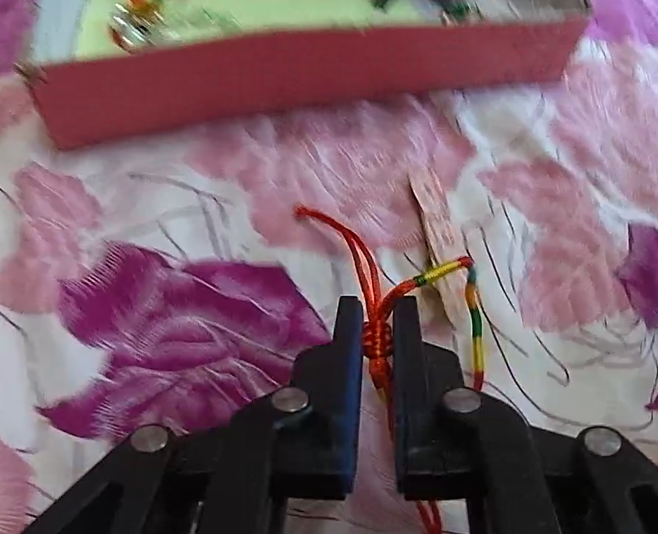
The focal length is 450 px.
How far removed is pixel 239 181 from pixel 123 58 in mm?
63

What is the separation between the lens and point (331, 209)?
164 mm

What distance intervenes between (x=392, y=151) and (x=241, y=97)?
0.067 m

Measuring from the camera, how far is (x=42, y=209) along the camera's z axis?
14.6 cm

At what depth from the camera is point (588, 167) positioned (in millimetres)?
190

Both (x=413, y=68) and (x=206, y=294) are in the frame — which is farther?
(x=413, y=68)

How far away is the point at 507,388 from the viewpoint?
13.9 cm

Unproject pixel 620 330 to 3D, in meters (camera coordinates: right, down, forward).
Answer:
(0.111, 0.029, 0.148)

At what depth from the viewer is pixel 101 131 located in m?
0.160

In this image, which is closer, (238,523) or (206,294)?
(238,523)

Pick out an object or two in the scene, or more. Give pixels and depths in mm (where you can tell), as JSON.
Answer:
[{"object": "bedspread", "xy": [565, 189], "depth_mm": 182}, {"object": "red knotted cord", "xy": [376, 347]}]

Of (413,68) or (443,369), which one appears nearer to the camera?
(443,369)

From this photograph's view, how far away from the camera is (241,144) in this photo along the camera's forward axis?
0.175 meters

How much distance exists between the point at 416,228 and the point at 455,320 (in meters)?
0.038

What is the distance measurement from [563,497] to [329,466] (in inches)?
1.64

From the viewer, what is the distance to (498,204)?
0.582 ft

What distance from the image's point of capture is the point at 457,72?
19.0cm

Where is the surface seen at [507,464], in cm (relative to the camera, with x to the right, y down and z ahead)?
(2.7, 3.3, 6.4)
